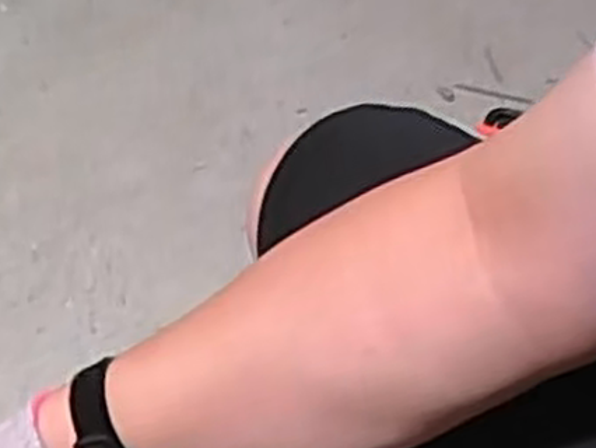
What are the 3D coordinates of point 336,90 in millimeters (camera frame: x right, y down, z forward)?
(44, -153, 1226)

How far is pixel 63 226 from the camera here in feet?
3.643

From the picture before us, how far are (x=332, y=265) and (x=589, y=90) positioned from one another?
140mm

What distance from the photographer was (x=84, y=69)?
48.38 inches

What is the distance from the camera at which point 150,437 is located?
0.494 m

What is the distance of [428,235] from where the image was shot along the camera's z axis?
45.1cm

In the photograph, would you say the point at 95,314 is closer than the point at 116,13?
Yes

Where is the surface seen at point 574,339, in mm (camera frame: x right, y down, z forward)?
(104, 43, 414)

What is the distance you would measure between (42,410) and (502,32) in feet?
2.857

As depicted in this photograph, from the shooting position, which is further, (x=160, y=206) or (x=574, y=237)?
(x=160, y=206)

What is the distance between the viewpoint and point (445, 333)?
429 mm

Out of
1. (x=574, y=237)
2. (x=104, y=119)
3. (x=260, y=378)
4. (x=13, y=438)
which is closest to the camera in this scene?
(x=574, y=237)

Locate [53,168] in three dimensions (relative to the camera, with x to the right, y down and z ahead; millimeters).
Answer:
(-261, -59, 1143)

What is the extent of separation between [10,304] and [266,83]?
0.385 metres

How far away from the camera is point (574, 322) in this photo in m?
0.410

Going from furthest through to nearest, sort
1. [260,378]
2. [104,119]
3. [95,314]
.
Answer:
[104,119]
[95,314]
[260,378]

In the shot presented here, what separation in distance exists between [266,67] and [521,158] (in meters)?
0.847

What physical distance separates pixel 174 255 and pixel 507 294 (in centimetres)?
69.7

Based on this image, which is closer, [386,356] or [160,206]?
[386,356]

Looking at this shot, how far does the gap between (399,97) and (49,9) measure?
436mm

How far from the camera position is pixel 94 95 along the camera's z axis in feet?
3.950

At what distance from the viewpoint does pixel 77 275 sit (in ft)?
3.573

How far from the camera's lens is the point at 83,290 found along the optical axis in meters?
1.082
